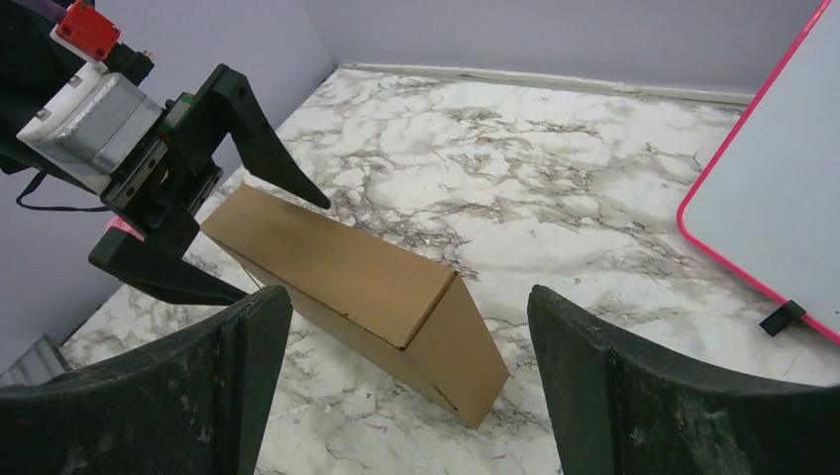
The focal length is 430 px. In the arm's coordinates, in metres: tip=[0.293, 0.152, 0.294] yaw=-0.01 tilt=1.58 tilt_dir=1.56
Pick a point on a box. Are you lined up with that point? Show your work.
Box: at (386, 299)
Where the gripper would land if lowered straight down: (526, 472)
Gap right in the picture ≈ -0.052 m
Gap up in the picture ≈ 0.066 m
Picture right, in the arm's axes = (cos(yaw), sin(yaw)) = (cos(-0.01), sin(-0.01)) = (1.000, -0.010)
Picture up, in the arm's axes = (-sin(yaw), cos(yaw)) = (0.010, 1.000)
Move = gap right · picture right + gap up · picture up = -0.052 · (1.000, -0.010) + 0.066 · (0.010, 1.000) = (-0.051, 0.067) m
Target = tip + move = (0.293, 0.152) + (-0.051, 0.067) = (0.242, 0.219) m
Length of the move = √((-0.051)² + 0.067²) = 0.084 m
Lined up (within 0.02 m)? 0.084 ≥ 0.02, so no
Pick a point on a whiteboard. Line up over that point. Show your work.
Whiteboard: at (760, 208)
Where the gripper would land if lowered straight down: (526, 472)
Gap right in the picture ≈ 0.230 m
Gap up in the picture ≈ 0.168 m
Picture right, in the arm's axes = (cos(yaw), sin(yaw)) = (cos(-0.01), sin(-0.01)) = (1.000, -0.010)
Picture up, in the arm's axes = (-sin(yaw), cos(yaw)) = (0.010, 1.000)
Move = gap right · picture right + gap up · picture up = 0.230 · (1.000, -0.010) + 0.168 · (0.010, 1.000) = (0.232, 0.166) m
Target = tip + move = (0.293, 0.152) + (0.232, 0.166) = (0.525, 0.318) m
Length of the move = √(0.232² + 0.166²) = 0.285 m
Already lined up (within 0.02 m)? 0.285 ≥ 0.02, so no
